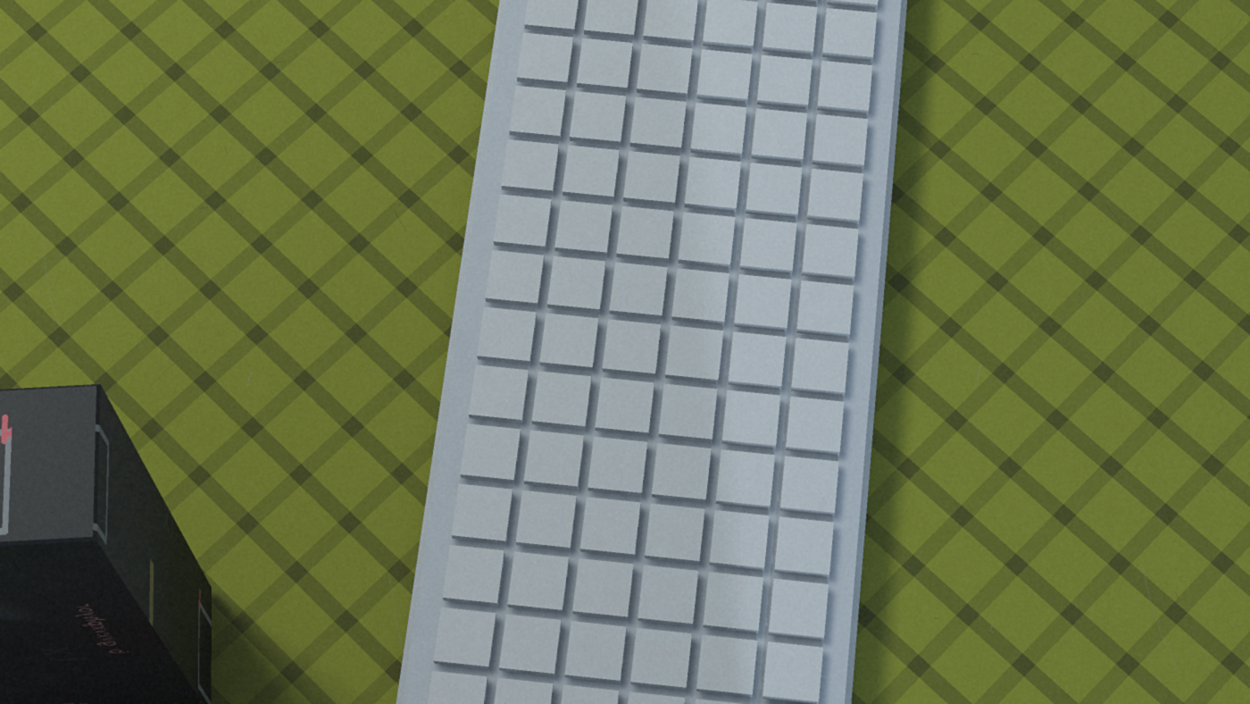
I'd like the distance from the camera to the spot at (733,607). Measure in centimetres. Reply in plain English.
Depth: 74.3cm.

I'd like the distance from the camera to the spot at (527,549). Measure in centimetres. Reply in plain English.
Depth: 75.3cm.

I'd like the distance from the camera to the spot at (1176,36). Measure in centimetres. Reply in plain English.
Depth: 83.2cm.

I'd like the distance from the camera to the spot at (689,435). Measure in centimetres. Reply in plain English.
Depth: 76.2cm.

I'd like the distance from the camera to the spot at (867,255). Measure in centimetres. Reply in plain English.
Depth: 78.7cm.

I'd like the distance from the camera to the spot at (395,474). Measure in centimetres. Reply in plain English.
Depth: 77.8cm.

